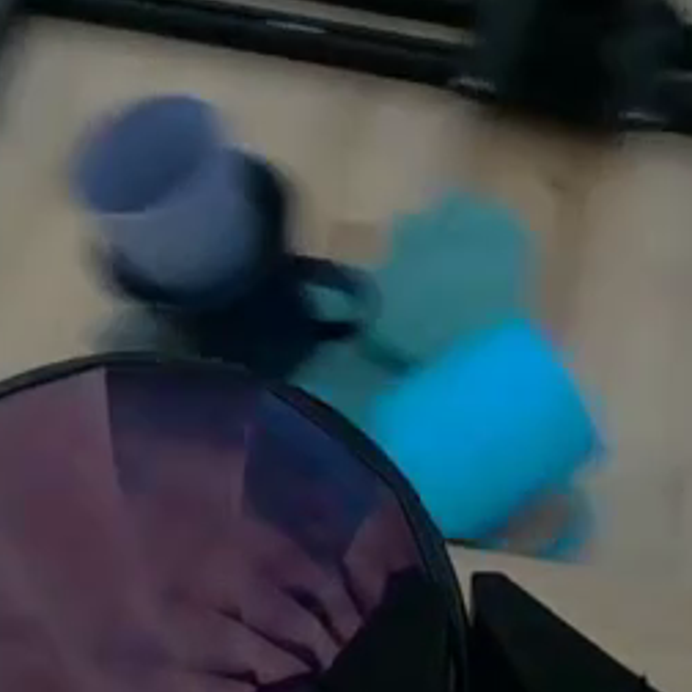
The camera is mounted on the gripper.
Edge to edge, how wide is the cup located at <160, 157>, in mm? Answer: The cup located at <160, 157>: about 71 millimetres.
Find the depth of the cup located at <160, 157>. Answer in mm. Answer: It's roughly 413 millimetres from the lens.
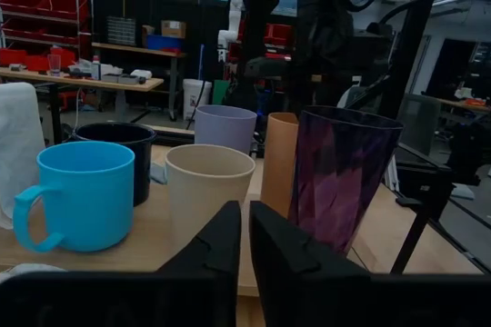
Edge to edge, how wide is the light blue mug, in mm? Answer: The light blue mug: about 100 millimetres.
Find the depth of the light blue mug. Answer in mm. Answer: It's roughly 254 millimetres from the lens.
